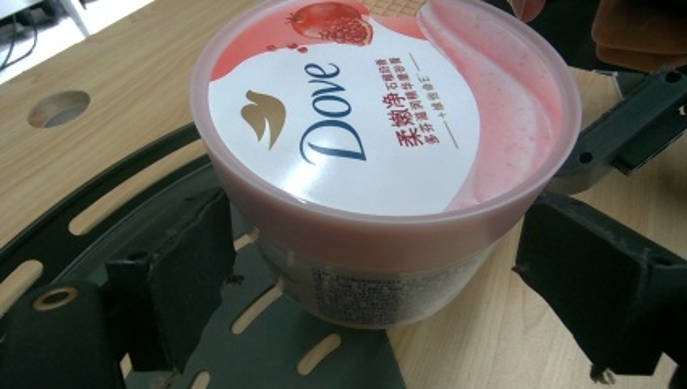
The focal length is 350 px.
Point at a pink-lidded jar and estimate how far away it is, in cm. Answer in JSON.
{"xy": [388, 125], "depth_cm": 7.2}
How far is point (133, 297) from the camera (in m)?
0.06
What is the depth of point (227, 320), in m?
0.18
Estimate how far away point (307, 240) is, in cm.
6.6
